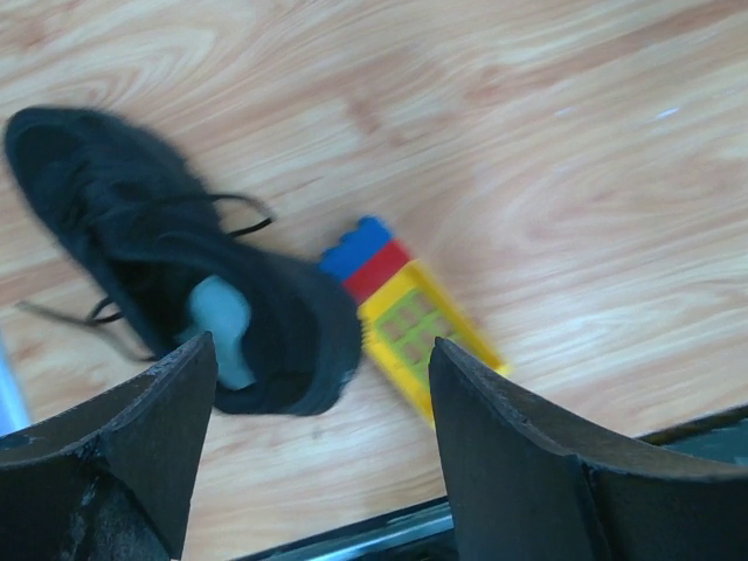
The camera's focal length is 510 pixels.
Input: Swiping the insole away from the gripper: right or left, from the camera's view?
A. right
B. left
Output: B
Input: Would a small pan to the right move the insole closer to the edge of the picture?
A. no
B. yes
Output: B
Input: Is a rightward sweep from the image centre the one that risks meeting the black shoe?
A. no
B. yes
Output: A
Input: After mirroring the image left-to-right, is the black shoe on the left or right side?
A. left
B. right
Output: B
